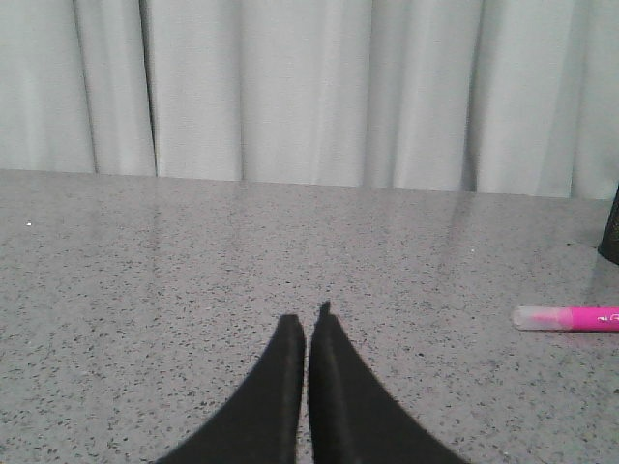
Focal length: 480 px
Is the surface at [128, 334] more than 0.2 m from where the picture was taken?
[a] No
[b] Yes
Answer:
[b] Yes
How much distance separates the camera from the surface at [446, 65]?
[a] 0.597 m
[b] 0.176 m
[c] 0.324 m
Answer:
[a] 0.597 m
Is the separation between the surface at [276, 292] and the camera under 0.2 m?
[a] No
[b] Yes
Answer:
[a] No
